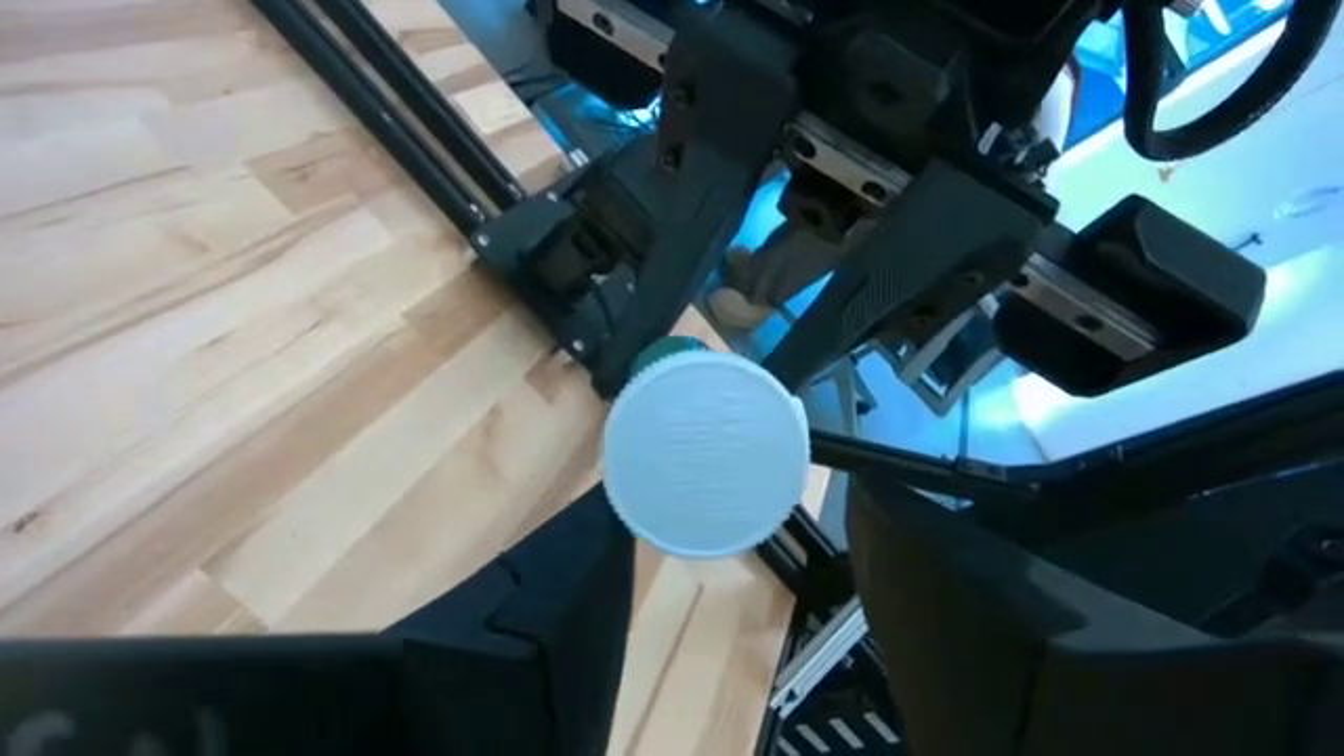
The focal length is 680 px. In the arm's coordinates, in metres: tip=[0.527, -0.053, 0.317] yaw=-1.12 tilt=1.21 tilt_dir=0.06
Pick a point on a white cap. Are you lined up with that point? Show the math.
White cap: pixel (706, 454)
Going straight down, the gripper lands: below the image
Gap right in the image: about -0.023 m
Gap up in the image: about -0.008 m (measured parallel to the ground, though from here the point appears above the landing spot)
Image right, in the arm's axes = (cos(yaw), sin(yaw)) = (cos(-1.12), sin(-1.12)) = (0.436, -0.900)
Image up, in the arm's axes = (-sin(yaw), cos(yaw)) = (0.900, 0.436)
Move = gap right * image right + gap up * image up = -0.023 * (0.436, -0.900) + (-0.008) * (0.900, 0.436) = (-0.017, 0.017) m
New position = tip + move = (0.527, -0.053) + (-0.017, 0.017) = (0.510, -0.036) m
Distance to move = sqrt((-0.017)^2 + 0.017^2) = 0.024 m
Lined up (within 0.02 m)? 0.024 >= 0.02, so no
